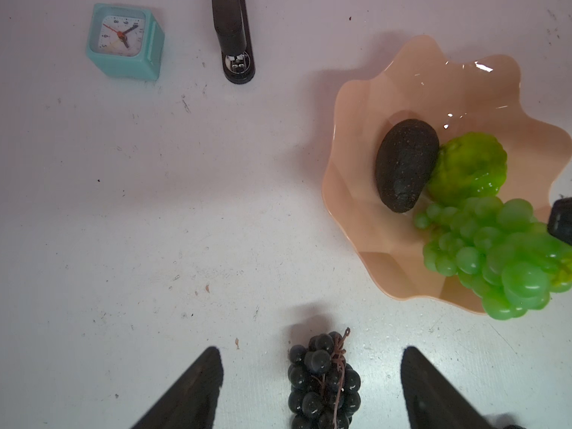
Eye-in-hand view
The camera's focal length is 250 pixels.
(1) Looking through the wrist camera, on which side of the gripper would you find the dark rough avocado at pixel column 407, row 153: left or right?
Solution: Right.
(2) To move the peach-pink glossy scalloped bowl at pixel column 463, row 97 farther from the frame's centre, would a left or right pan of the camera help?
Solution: Left.
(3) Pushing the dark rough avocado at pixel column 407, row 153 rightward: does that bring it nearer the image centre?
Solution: No.
